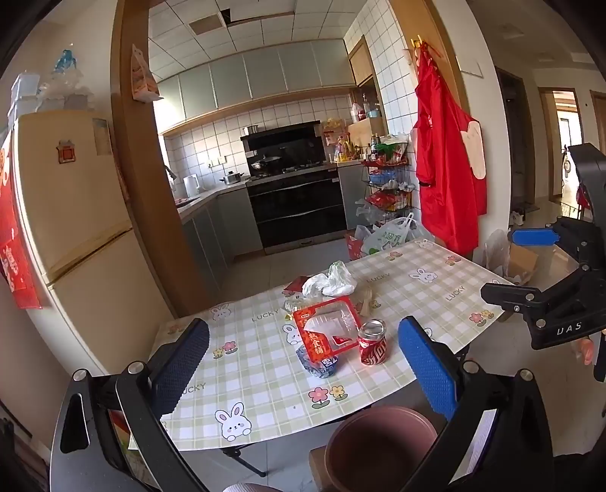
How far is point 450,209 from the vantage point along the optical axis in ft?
2.950

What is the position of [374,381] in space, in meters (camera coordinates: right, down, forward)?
(0.158, 0.281, 0.432)

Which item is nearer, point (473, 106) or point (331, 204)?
point (473, 106)

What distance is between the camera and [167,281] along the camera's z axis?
926 mm

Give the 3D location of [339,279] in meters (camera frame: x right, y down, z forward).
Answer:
(0.102, 0.074, 0.621)

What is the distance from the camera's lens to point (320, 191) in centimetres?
227.3

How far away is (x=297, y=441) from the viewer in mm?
701

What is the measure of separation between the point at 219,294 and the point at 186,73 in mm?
2386

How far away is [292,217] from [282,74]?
1.592 m

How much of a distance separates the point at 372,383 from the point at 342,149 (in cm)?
219.6

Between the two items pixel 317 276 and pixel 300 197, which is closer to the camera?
pixel 317 276

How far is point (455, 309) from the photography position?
0.551m

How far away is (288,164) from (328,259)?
3.889 feet

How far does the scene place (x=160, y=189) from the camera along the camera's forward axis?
3.074 ft

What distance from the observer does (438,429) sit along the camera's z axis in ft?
1.899

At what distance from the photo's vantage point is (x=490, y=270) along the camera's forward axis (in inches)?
38.48
